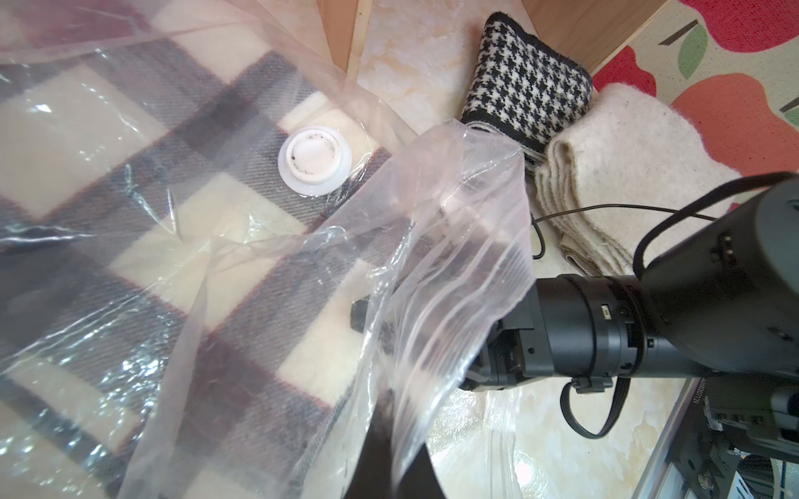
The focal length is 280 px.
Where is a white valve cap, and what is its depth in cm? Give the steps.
Pixel: (314, 160)
Endpoints: (278, 161), (351, 161)
Span in the image = 351 − 278 = 73 px
True span ≈ 5.2 cm
Depth = focal length × true span / span in the image = 280 × 5.2 / 73 = 19.9 cm
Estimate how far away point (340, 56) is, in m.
0.298
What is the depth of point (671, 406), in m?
0.337
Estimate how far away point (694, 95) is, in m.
0.449
